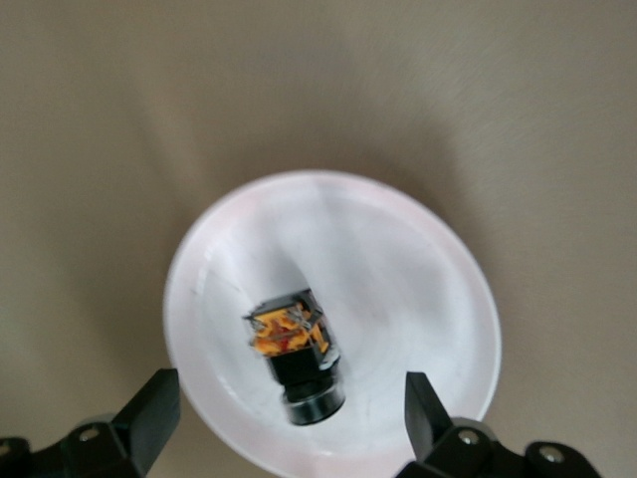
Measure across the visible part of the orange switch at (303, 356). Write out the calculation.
True size ≈ 3.8 cm
Opposite edges: (271, 370), (335, 344)
Apparent size = √((335 − 271)² + (370 − 344)²) = 69 px
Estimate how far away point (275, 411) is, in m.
0.237
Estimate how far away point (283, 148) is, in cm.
20.8
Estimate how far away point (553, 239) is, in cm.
18.8
